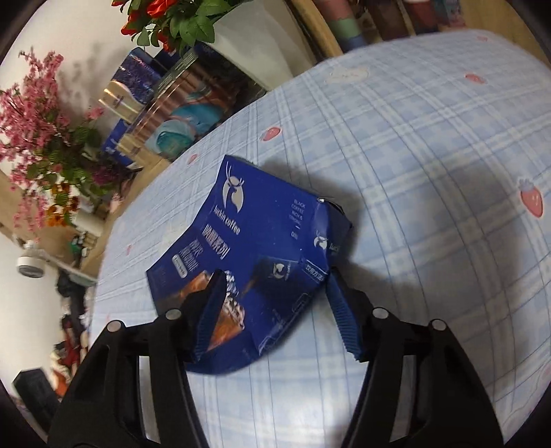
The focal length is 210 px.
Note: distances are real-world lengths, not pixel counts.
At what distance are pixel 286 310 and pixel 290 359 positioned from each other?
0.113ft

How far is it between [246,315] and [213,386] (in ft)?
0.25

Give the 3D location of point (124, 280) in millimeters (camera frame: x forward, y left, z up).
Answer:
(308, 279, -110)

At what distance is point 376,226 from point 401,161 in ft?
0.18

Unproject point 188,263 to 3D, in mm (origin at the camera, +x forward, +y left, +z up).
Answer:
(171, 76, -37)

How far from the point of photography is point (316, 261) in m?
0.11

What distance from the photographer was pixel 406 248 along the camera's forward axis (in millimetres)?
107

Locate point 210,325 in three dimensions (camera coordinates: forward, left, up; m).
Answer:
(0.083, 0.029, -0.047)

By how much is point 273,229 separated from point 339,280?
0.170 feet

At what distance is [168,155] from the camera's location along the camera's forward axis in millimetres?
430

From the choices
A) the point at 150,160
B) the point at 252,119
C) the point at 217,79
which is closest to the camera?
the point at 252,119

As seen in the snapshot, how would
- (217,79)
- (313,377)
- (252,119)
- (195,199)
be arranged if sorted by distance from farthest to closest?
(217,79) > (252,119) > (195,199) > (313,377)

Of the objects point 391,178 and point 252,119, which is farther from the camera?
point 252,119

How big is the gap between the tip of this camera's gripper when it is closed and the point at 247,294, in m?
0.02

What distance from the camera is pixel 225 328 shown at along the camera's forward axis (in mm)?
127

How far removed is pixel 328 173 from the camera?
0.17 meters

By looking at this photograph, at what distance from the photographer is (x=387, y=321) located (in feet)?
0.22

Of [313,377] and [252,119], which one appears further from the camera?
[252,119]

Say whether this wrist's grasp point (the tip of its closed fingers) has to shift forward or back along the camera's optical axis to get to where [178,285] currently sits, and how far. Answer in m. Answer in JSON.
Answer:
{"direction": "forward", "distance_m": 0.025}

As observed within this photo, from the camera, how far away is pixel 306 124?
214 millimetres

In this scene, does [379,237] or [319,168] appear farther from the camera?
[319,168]

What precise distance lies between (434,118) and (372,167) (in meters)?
0.08

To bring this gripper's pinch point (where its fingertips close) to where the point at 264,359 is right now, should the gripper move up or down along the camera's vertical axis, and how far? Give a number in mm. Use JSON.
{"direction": "down", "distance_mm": 56}

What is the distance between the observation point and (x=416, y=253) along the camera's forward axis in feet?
0.34

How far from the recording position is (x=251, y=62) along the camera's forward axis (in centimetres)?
29.6

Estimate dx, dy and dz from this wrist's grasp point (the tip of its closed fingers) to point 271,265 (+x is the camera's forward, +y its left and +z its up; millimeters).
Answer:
(3, 4, 9)

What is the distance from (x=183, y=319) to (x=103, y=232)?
1.15 m
